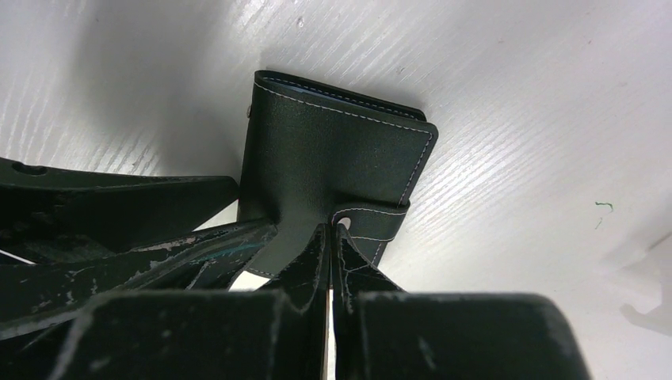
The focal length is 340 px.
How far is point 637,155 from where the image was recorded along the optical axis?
0.15 metres

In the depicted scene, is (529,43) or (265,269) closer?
(529,43)

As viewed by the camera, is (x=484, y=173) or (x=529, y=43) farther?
(x=484, y=173)

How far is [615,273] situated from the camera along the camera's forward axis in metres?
0.19

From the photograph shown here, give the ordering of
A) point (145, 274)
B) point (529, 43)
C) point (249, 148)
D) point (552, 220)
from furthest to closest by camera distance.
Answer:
point (552, 220)
point (249, 148)
point (529, 43)
point (145, 274)

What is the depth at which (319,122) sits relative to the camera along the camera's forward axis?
139 mm

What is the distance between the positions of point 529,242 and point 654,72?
92 millimetres

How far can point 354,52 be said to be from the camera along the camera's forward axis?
0.444 ft

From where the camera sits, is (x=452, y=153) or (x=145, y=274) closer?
(x=145, y=274)

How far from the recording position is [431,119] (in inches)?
5.85

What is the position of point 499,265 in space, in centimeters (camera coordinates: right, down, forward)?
(9.4, 4.2, 19.4)

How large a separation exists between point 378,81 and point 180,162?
0.343ft

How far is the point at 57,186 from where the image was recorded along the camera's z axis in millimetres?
116

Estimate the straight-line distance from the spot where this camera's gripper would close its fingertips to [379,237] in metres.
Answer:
0.03

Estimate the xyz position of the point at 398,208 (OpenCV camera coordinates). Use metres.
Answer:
(0.029, 0.008, 0.157)

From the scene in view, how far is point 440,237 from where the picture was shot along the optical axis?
18.5 cm

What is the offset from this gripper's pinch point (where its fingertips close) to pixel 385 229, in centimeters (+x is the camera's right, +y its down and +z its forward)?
(2.6, 0.2, 1.3)

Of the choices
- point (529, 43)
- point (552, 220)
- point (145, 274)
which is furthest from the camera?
point (552, 220)

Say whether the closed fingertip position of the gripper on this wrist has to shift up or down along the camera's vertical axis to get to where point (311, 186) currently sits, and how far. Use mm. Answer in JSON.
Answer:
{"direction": "up", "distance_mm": 19}

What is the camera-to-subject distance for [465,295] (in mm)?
34

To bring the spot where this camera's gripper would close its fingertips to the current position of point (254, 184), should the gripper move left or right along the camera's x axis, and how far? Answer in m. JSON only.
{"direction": "left", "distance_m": 0.036}

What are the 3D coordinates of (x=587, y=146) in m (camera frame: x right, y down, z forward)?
(0.112, -0.020, 0.151)

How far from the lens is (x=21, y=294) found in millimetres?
81

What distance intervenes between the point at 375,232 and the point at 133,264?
0.328 feet

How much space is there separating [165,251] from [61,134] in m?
0.10

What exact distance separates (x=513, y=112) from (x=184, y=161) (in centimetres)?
15.4
